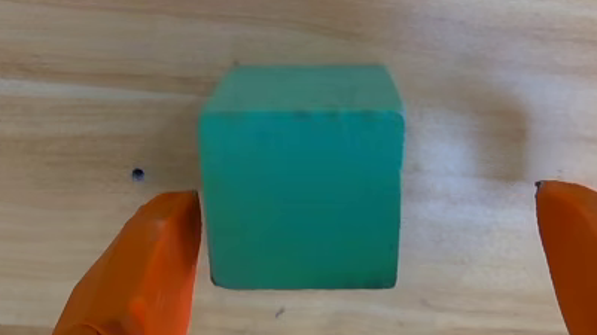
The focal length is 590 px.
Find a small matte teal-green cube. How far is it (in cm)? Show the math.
Pixel: (299, 140)
Opposite edges: (203, 177), (401, 177)
Span in the image = 401 - 203 = 198 px
Real span ~ 3.9 cm
Distance from the camera = focal length * real span / span in the image = 590 * 3.9 / 198 = 11.6 cm
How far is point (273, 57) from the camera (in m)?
0.148
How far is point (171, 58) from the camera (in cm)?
14.8
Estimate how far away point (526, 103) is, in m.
0.153
